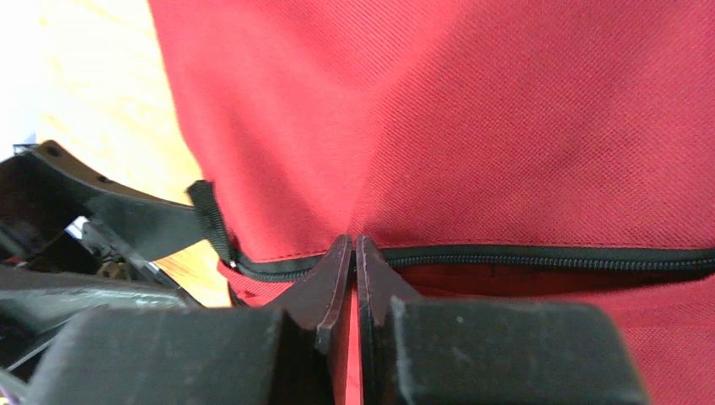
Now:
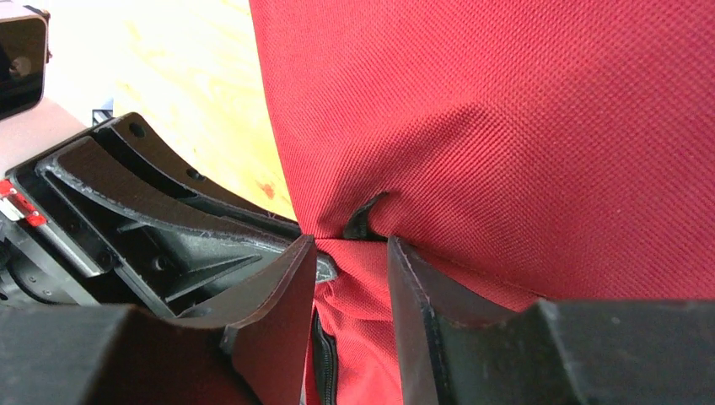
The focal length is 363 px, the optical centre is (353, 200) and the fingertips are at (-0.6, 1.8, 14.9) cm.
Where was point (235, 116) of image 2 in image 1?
[166, 139]
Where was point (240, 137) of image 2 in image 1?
[173, 159]
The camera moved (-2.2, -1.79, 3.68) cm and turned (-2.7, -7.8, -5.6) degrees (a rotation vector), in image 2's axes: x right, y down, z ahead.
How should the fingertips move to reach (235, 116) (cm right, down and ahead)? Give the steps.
Match in image 1: (166, 139)
Lens distortion: small
Corrected for the turn = (166, 139) rotated by (2.7, 7.8, 5.6) degrees = (230, 110)
Parallax in y = 110 - 116 = -6 px, too small to triangulate
Estimated depth ≈ 35.6 cm
Right of the camera = (x - centre x) × depth / focal length = (235 - 353) × 35.6 / 363 = -11.6 cm
Down from the camera = (y - centre y) × depth / focal length = (116 - 200) × 35.6 / 363 = -8.2 cm
From the fingertips = (right, down, depth) - fingertips = (-11.6, -8.2, 35.6) - (-0.6, 1.8, 14.9) = (-11.0, -10.0, 20.7) cm
If I closed now, would that point be between the fingertips? no
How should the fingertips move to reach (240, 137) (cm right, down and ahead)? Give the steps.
Match in image 1: (173, 159)
Lens distortion: small
Corrected for the turn = (173, 159) rotated by (2.7, 7.8, 5.6) degrees = (235, 130)
Parallax in y = 130 - 137 = -7 px, too small to triangulate
Estimated depth ≈ 35.7 cm
Right of the camera = (x - centre x) × depth / focal length = (240 - 353) × 35.7 / 363 = -11.1 cm
Down from the camera = (y - centre y) × depth / focal length = (137 - 200) × 35.7 / 363 = -6.2 cm
From the fingertips = (right, down, depth) - fingertips = (-11.1, -6.2, 35.7) - (-0.6, 1.8, 14.9) = (-10.5, -8.0, 20.8) cm
If I closed now, would that point be between the fingertips? no
